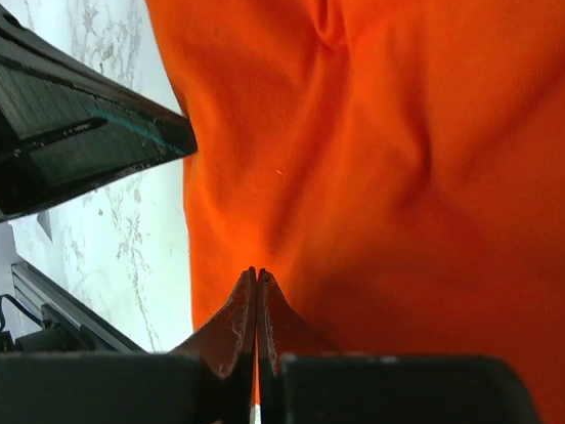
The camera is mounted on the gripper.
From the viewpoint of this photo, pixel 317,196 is 14.8 cm away.
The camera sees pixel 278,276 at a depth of 16.2 cm.
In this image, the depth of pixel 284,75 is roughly 14.5 cm.
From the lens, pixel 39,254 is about 63.0 cm away.
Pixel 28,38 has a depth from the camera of 14.8 cm.
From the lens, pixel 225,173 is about 16.2 cm away.
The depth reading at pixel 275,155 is 15.3 cm.
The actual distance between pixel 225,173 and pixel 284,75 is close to 4.4 cm.
